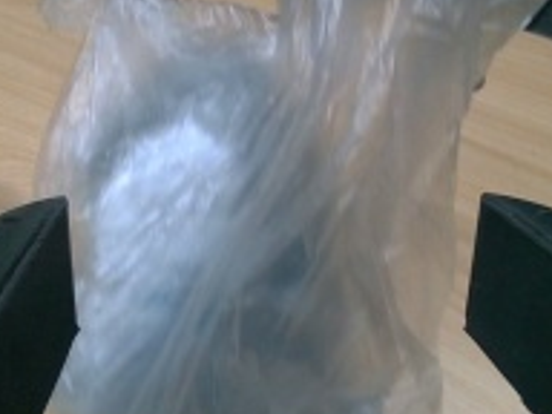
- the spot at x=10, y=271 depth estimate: 7.3 centimeters
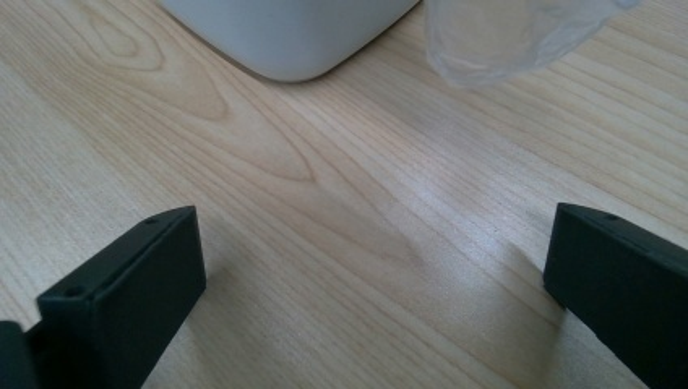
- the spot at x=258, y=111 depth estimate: 12.2 centimeters
